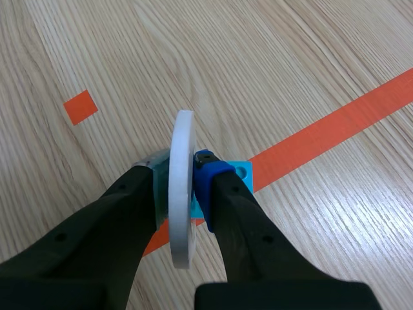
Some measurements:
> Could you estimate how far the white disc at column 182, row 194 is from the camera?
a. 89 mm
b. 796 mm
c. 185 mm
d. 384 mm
a
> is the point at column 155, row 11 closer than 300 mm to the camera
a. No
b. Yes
b
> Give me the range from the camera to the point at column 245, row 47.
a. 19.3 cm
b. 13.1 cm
a
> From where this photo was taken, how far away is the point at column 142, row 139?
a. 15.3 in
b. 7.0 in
b
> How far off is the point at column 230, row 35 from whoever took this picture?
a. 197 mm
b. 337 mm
a
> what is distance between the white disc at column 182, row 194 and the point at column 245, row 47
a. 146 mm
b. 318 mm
a
